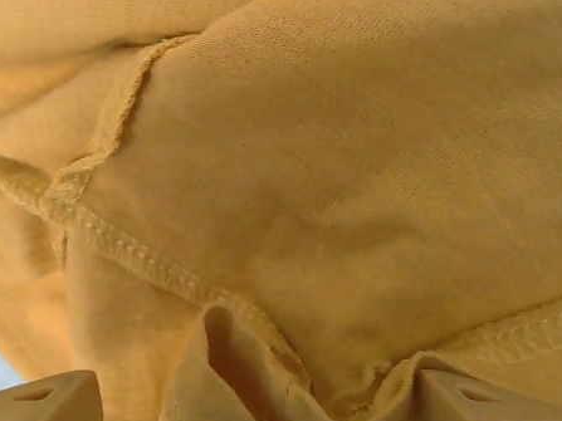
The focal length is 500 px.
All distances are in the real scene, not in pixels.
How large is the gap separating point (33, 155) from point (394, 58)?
0.284ft

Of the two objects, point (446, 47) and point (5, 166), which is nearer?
point (446, 47)

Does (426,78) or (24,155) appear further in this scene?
(24,155)

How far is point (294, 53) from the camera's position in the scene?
9.5 centimetres

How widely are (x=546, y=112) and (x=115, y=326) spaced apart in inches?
3.96

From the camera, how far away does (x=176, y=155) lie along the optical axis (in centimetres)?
10.7

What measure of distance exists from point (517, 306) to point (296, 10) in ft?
0.24

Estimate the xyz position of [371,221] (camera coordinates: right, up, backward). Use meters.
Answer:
(0.019, -0.002, -0.105)

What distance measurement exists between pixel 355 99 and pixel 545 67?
0.04m

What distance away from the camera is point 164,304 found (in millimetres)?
112

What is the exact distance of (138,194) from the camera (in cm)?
11.0

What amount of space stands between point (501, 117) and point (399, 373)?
54 millimetres

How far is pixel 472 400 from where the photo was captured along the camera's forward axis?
0.08 m

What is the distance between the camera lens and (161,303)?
112 mm

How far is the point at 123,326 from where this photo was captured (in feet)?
0.37

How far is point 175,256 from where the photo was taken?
0.11 meters

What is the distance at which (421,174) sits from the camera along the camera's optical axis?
0.10 m

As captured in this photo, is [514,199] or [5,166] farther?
[5,166]

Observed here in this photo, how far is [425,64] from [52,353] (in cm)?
13.1

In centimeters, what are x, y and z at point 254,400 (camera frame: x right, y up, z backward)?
(-0.5, -3.8, -9.9)

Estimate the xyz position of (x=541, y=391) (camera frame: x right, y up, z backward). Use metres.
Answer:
(0.052, -0.037, -0.102)
